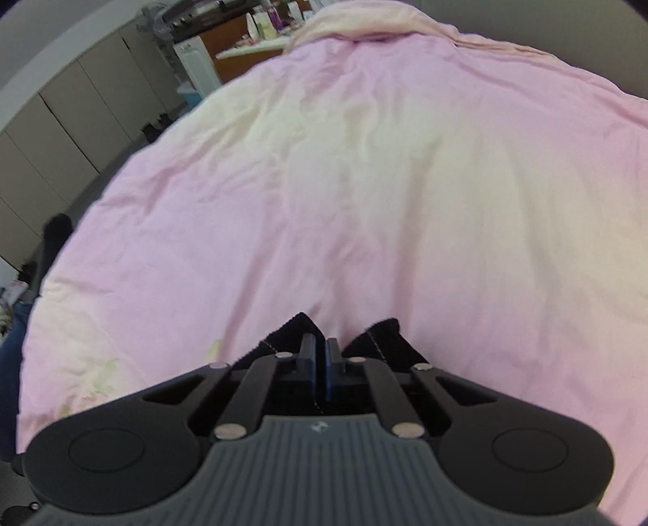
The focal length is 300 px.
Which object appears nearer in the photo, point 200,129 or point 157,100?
point 200,129

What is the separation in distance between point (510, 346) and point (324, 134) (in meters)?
0.32

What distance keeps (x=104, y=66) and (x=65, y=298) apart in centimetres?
258.5

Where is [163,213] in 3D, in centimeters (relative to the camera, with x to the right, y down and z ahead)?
(-21.8, -8.2, 37.6)

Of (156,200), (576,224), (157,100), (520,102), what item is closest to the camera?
(576,224)

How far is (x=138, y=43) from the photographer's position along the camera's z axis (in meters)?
1.66

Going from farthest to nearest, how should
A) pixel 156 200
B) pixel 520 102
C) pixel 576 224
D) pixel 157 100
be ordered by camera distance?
pixel 157 100
pixel 156 200
pixel 520 102
pixel 576 224

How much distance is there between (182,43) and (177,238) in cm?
160.1

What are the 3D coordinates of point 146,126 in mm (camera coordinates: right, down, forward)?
(-1451, -1211, 2011)

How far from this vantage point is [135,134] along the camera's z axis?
2.16 meters

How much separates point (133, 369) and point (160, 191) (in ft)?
0.88

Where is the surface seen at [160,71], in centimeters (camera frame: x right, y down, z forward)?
(-140.7, -176.0, 195.7)

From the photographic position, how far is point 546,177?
234mm

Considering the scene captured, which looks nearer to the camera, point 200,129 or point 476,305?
point 476,305

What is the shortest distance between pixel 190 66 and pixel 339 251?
5.808ft

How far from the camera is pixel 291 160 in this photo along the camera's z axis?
34.7 cm

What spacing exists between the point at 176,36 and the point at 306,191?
1.78 meters

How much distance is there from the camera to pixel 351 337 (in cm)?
21.7

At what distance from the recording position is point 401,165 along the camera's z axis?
0.944ft

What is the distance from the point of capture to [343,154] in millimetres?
322

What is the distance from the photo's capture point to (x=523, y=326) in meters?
0.18

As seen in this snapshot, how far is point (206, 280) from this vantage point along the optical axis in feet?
0.95

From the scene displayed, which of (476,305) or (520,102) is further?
(520,102)
